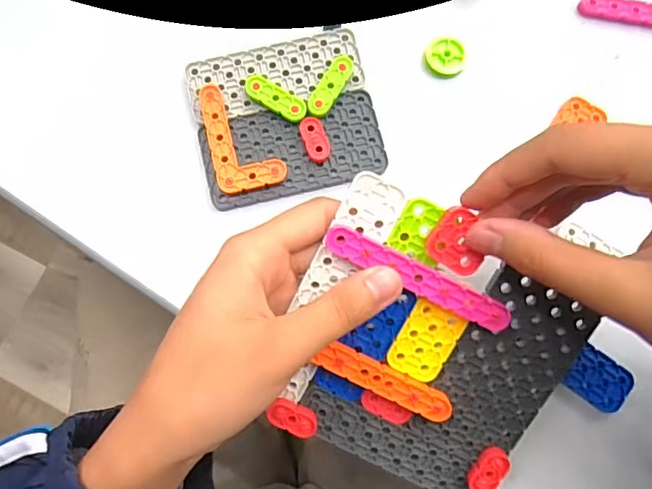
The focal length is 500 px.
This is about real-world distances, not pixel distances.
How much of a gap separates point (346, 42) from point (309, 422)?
208 millimetres

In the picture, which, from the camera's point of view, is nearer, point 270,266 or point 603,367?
point 270,266

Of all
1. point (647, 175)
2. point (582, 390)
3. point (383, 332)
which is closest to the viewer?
point (647, 175)

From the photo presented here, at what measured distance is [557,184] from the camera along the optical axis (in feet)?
0.685

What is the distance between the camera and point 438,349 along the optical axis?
9.31 inches

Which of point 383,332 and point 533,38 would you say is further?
point 533,38

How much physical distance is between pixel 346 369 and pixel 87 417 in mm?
121

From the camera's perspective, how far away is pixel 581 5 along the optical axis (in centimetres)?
30.8

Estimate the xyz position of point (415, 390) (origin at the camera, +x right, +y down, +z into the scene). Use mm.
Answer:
(41, 67, 235)

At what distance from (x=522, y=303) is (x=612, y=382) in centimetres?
8.3

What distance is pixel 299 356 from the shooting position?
0.196 m

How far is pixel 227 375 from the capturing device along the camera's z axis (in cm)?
18.8

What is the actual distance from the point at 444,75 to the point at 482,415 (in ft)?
0.607

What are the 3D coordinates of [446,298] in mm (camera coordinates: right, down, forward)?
(52, 24, 224)

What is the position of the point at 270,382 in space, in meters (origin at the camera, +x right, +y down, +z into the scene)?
(-0.021, 0.053, 0.192)

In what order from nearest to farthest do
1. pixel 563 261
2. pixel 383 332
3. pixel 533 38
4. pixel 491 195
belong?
pixel 563 261
pixel 491 195
pixel 383 332
pixel 533 38

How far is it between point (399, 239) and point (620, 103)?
0.566ft

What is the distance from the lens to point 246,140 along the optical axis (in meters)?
0.279

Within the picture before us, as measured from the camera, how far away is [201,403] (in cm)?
18.5

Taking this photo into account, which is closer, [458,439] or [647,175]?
[647,175]

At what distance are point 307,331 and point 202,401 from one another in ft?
0.156

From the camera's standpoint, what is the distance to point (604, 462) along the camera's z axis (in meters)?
0.269

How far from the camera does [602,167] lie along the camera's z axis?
0.175m
